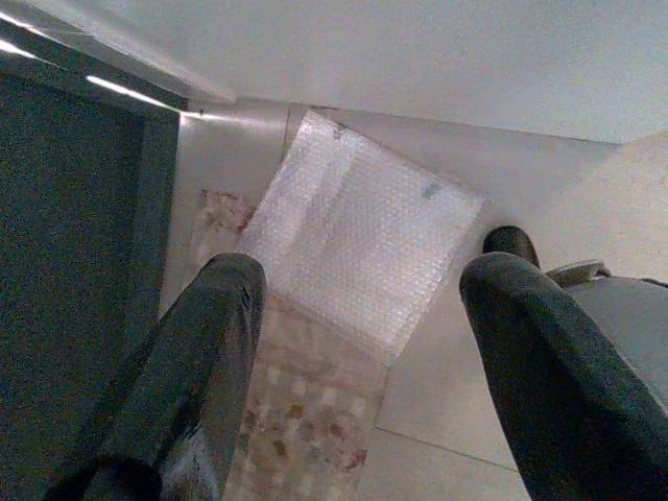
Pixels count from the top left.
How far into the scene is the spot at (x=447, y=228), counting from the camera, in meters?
0.607 meters.
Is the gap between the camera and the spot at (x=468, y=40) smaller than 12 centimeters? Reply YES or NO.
NO.
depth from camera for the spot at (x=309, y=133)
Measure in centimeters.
65.5 centimeters.
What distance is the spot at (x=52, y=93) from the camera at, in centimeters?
51.9 centimeters.
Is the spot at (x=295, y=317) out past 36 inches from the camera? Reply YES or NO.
NO.
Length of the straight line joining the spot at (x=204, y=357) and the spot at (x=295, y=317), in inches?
24.9 inches.
